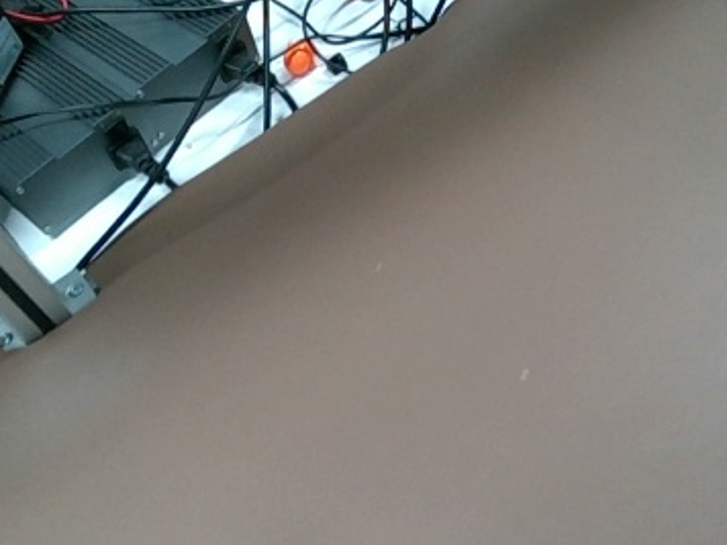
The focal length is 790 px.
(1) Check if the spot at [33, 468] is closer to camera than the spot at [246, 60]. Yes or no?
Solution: Yes
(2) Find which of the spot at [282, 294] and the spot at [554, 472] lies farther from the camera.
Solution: The spot at [282, 294]
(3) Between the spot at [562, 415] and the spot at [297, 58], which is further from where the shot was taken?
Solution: The spot at [297, 58]
